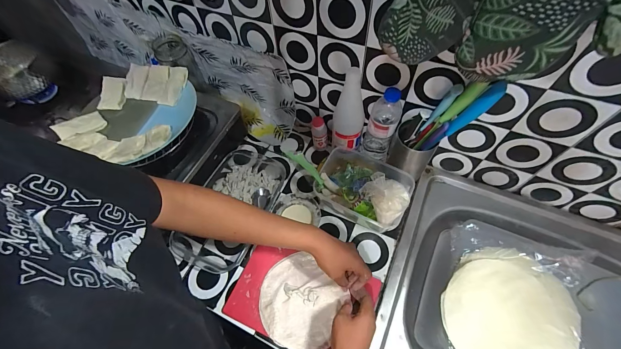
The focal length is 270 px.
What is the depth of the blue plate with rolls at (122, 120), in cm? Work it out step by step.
Endpoints: (59, 144), (190, 82)
Real span: about 32.1 cm
Apparent span = sqrt((190 - 59)^2 + (144 - 82)^2) = 145 px
Distance from the camera = focal length * real span / apparent span = 270 * 32.1 / 145 = 59.8 cm
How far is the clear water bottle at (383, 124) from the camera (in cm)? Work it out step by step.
Endpoints: (395, 87), (370, 156)
Real span: about 17.0 cm
Apparent span = sqrt((395 - 370)^2 + (156 - 87)^2) = 73 px
Distance from the camera = focal length * real span / apparent span = 270 * 17.0 / 73 = 62.9 cm
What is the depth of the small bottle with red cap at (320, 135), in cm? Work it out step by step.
Endpoints: (317, 116), (321, 151)
Real span: about 9.1 cm
Apparent span = sqrt((321 - 317)^2 + (151 - 116)^2) = 35 px
Distance from the camera = focal length * real span / apparent span = 270 * 9.1 / 35 = 70.2 cm
